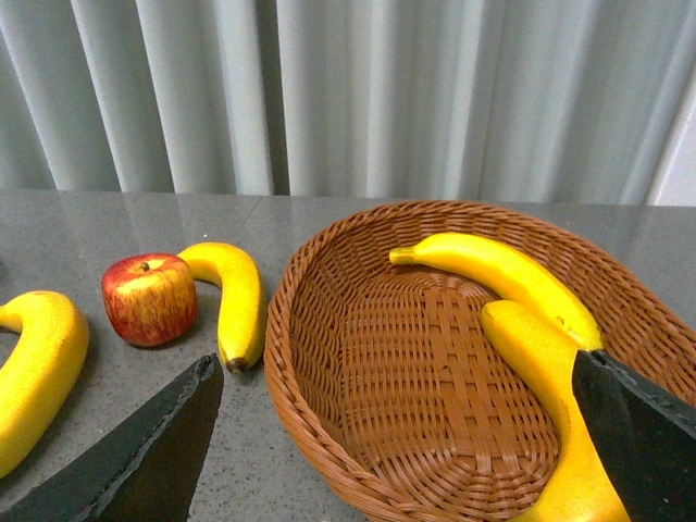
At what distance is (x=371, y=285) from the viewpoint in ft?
1.307

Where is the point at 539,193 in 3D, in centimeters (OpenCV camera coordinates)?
(28.3, -10.9, 64.0)

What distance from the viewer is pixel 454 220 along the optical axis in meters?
0.423

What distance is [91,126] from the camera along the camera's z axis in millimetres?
630

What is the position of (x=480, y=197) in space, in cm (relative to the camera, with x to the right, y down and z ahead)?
(20.2, -10.6, 66.5)

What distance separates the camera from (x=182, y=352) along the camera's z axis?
0.338 meters

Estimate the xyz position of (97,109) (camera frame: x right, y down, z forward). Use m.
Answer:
(-0.364, -0.227, 0.621)

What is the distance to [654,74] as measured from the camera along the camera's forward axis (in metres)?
0.548

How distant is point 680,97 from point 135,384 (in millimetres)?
698

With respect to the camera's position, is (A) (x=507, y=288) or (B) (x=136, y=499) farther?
(A) (x=507, y=288)

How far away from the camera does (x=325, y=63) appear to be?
22.49 inches

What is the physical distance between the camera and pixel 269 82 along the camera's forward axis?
0.580 meters

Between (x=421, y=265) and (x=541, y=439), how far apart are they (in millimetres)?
195

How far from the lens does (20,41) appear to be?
1.816 ft

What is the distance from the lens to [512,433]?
26.4 cm

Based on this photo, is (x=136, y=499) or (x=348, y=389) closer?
(x=136, y=499)

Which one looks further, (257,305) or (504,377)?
(257,305)

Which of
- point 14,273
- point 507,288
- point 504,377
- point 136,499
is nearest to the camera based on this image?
point 136,499

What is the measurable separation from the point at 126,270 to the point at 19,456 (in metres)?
0.140

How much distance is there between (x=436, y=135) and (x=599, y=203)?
26.4 cm

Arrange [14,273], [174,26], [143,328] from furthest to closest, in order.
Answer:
[174,26] → [14,273] → [143,328]

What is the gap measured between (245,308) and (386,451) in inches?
5.80

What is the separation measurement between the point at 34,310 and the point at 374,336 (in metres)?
0.258
